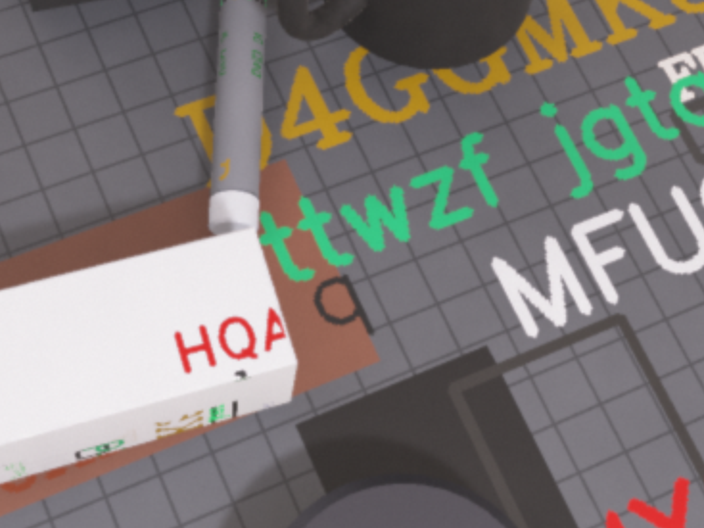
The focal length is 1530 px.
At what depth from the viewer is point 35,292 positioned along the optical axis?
0.45 metres

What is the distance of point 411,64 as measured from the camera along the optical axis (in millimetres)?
527

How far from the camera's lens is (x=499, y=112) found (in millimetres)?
525

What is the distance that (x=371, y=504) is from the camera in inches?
17.09

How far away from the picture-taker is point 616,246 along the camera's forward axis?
0.51m

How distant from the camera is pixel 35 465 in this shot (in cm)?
45.7

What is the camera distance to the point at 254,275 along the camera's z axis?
453mm

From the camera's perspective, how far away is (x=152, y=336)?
1.453 feet

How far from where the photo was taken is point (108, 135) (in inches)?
20.04
